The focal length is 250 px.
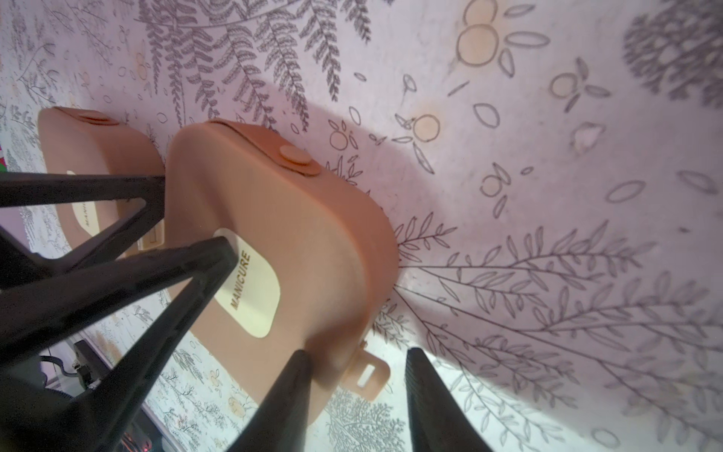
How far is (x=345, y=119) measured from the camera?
9.6 centimetres

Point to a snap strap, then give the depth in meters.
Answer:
(295, 164), 0.092 meters

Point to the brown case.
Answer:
(313,234)

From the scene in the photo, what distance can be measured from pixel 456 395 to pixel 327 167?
0.329 ft

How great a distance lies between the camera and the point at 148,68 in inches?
5.76

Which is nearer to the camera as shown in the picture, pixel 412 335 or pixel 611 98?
pixel 611 98

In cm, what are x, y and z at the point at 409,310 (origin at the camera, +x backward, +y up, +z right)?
(-10.3, -3.3, 2.1)

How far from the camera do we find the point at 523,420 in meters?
0.091

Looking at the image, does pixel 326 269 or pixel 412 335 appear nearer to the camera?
pixel 326 269

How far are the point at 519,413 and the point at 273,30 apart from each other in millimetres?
165

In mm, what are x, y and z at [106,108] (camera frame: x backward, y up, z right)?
(-181, 76, -179)

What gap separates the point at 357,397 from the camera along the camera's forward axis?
0.129m

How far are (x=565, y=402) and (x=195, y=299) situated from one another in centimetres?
13.4

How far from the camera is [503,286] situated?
0.084 meters

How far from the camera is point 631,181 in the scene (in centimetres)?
6.4

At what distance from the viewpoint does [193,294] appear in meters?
0.097

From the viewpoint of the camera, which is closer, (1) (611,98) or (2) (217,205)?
(1) (611,98)

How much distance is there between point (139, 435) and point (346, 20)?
452 mm

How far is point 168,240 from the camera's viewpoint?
12.6 cm
